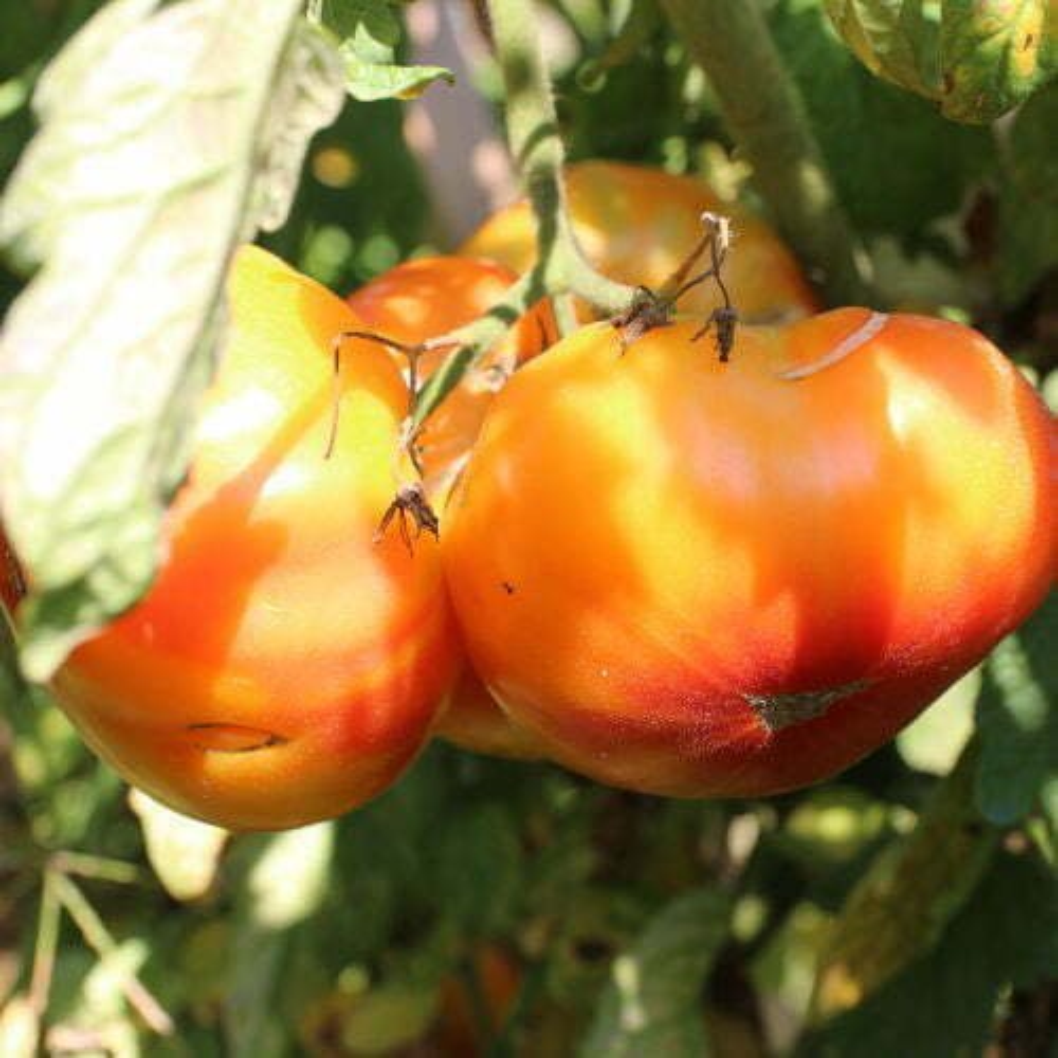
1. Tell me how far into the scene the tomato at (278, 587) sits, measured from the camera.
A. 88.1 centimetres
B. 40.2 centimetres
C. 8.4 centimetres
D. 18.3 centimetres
B.
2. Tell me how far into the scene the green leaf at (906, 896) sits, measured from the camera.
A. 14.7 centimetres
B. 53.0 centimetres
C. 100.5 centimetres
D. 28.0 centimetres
B.
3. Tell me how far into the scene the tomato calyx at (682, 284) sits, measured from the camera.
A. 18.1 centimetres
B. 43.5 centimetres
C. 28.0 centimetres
B.
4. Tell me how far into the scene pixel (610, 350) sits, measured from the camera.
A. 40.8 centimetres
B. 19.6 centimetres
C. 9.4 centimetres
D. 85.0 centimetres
A.
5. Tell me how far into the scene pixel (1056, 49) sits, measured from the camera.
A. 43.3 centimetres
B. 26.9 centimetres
A.
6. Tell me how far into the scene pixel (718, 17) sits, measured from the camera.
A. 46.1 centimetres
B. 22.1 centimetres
A.
